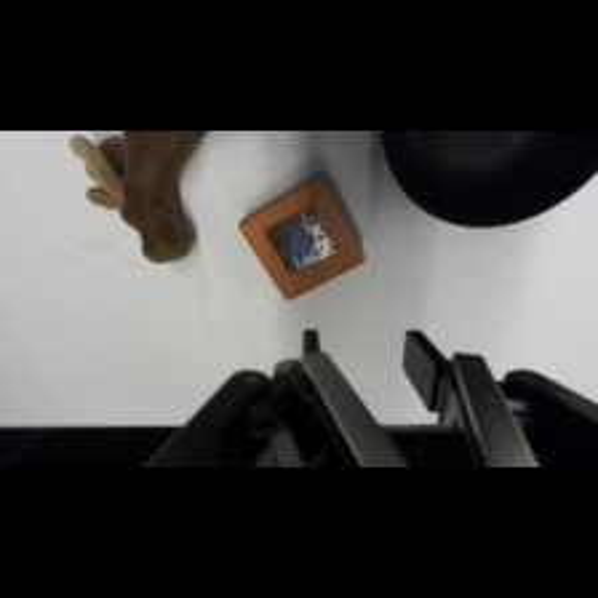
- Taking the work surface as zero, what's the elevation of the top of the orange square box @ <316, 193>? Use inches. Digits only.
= 1.4
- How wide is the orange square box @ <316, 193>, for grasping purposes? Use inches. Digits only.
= 3.6
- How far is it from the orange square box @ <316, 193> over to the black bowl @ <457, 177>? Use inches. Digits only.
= 5.4
